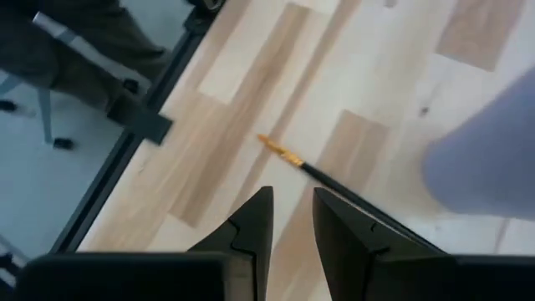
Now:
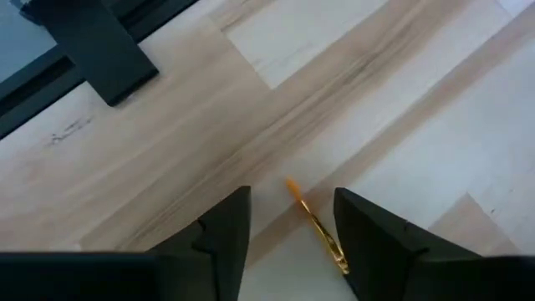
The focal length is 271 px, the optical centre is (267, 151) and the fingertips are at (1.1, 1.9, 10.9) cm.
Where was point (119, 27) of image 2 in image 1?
[148, 108]
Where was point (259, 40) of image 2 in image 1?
[213, 85]
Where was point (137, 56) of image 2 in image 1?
[160, 118]
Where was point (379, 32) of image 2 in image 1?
[268, 56]
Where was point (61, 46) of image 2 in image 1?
[127, 126]
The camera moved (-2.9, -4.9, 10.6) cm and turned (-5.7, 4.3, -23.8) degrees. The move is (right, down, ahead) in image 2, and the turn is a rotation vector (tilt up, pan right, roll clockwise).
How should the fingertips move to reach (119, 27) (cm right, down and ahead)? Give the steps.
In image 1: (148, 108)
Lens distortion: small
With the camera's turn undone = (148, 108) rotated by (5.7, -4.3, 23.8) degrees = (155, 26)
Parallax in x = 155 − 119 = 36 px
Pixels from centre = 155 − 267 = -112 px
Depth = (focal length × move right − pixels from centre × move ahead) / parallax = (271 × (-2.9) − (-112) × 10.6) / 36 = (-785.9 − (-1187.2)) / 36 = 401.3 / 36 = 11.1 cm
Right of the camera = (x − centre x) × depth / focal length = (119 − 267) × 11.1 / 271 = -6.1 cm
Down from the camera = (y − centre y) × depth / focal length = (27 − 151) × 11.1 / 271 = -5.1 cm
Offset = (right, down, depth) − fingertips = (-6.1, -5.1, 11.1) − (1.1, 1.9, 10.9) = (-7.2, -7.0, 0.2) cm
Between the fingers? no
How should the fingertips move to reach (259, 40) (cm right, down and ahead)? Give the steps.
In image 1: (213, 85)
Lens distortion: small
With the camera's turn undone = (213, 85) rotated by (5.7, -4.3, 23.8) degrees = (229, 34)
Parallax in x = 229 − 259 = -30 px
Pixels from centre = 229 − 267 = -38 px
Depth = (focal length × move right − pixels from centre × move ahead) / parallax = (271 × (-2.9) − (-38) × 10.6) / (-30) = (-785.9 − (-402.8)) / (-30) = -383.1 / (-30) = 12.8 cm
Right of the camera = (x − centre x) × depth / focal length = (259 − 267) × 12.8 / 271 = -0.4 cm
Down from the camera = (y − centre y) × depth / focal length = (40 − 151) × 12.8 / 271 = -5.2 cm
Offset = (right, down, depth) − fingertips = (-0.4, -5.2, 12.8) − (1.1, 1.9, 10.9) = (-1.5, -7.1, 1.9) cm
Between the fingers? no
